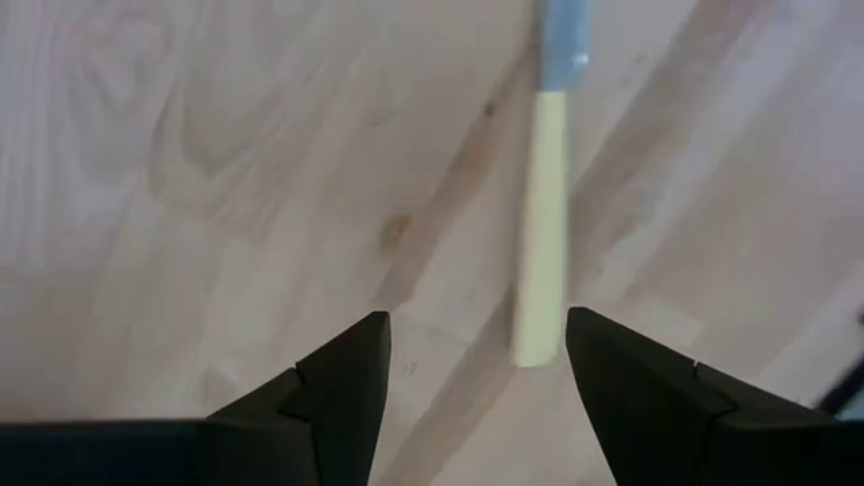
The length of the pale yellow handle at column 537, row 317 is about 11 cm.
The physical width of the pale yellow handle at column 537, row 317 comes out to 2 cm.
